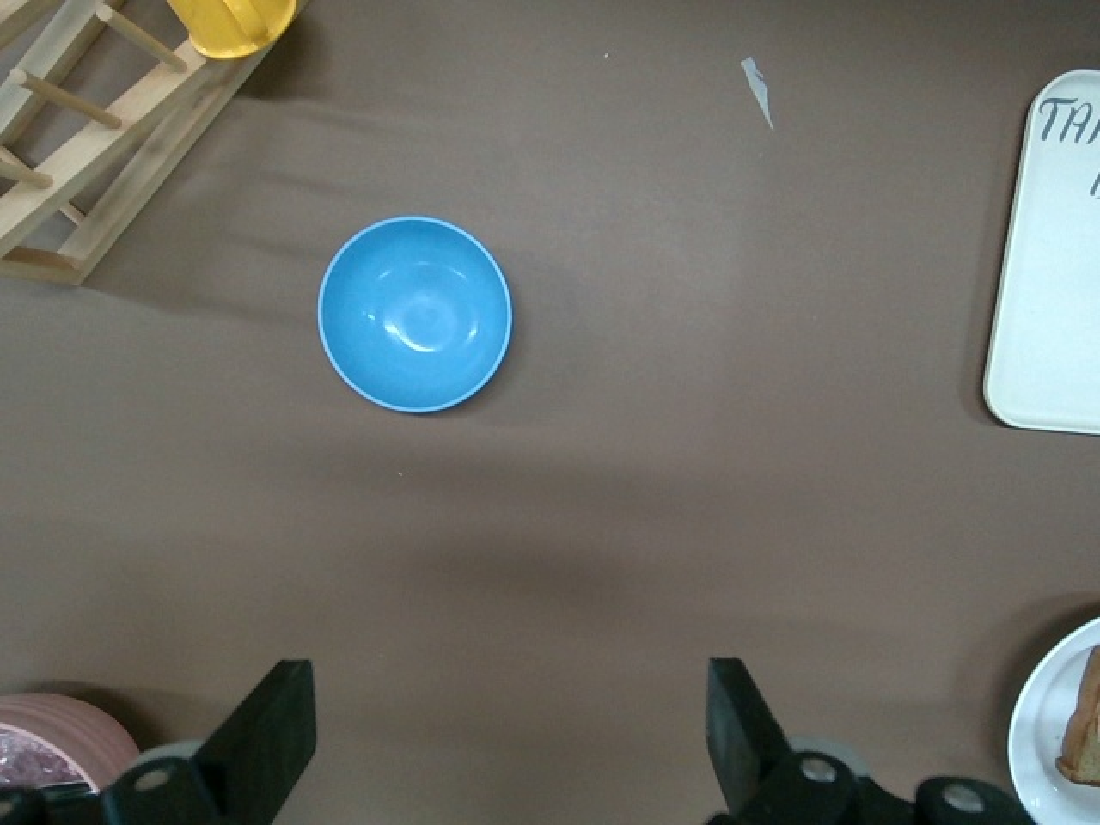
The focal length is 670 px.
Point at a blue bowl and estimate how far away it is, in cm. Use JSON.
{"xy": [413, 313], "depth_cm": 49.5}
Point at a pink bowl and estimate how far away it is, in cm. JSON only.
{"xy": [62, 739], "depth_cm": 46.9}
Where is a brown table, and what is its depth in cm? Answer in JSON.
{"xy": [690, 514], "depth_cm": 52.9}
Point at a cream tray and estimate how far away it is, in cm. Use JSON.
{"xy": [1047, 260], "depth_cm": 50.5}
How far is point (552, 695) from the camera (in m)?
0.546
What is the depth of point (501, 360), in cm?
46.3
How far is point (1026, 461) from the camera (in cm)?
52.5
